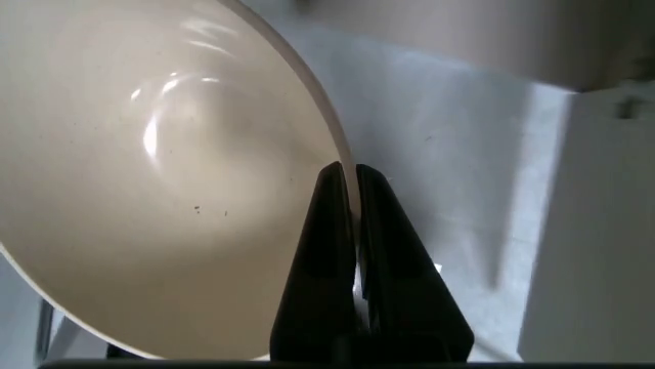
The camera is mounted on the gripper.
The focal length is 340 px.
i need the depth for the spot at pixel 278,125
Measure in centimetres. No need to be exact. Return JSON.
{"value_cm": 16}
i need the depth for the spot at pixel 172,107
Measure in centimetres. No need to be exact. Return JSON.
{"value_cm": 17}
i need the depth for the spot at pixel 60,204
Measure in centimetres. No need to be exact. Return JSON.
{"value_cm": 16}
